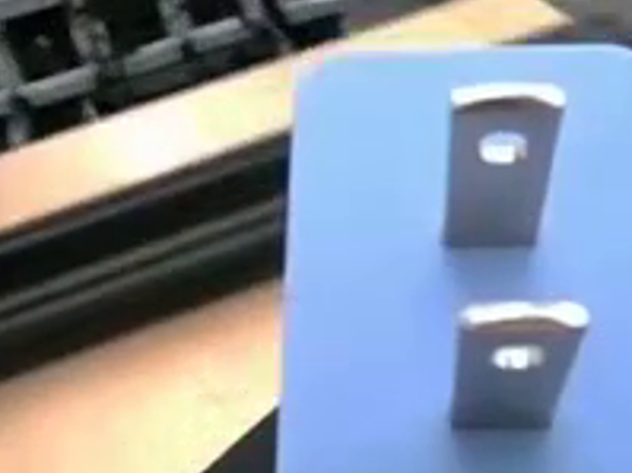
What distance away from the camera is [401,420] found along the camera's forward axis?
0.228ft

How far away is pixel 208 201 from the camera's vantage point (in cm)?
41.1

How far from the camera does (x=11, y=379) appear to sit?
14.58 inches

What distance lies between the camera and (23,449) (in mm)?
338

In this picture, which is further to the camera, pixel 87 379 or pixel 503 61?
pixel 87 379

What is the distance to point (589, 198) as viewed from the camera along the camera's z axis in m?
0.076

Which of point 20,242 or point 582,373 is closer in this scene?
point 582,373

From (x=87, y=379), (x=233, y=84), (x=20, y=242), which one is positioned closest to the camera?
(x=87, y=379)

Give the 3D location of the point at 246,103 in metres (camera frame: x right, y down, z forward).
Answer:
(-0.034, -0.065, 0.500)

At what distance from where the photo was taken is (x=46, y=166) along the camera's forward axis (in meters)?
0.495

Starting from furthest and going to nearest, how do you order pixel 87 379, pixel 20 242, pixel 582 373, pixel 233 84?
pixel 233 84, pixel 20 242, pixel 87 379, pixel 582 373

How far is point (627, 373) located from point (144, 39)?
1978 millimetres

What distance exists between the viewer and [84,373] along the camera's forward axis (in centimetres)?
36.3

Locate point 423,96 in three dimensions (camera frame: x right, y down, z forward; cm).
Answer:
(0.9, -1.1, 8.2)

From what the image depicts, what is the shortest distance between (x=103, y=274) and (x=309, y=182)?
310 millimetres

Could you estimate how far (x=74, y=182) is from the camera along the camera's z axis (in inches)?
18.50

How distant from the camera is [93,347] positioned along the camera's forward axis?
374mm

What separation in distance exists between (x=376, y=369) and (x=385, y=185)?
0.015 m

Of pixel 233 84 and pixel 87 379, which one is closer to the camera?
pixel 87 379

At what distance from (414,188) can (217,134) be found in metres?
0.402

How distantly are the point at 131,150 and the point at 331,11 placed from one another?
1602 millimetres

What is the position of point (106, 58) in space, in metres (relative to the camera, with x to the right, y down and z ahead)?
(-0.394, -0.335, 1.948)
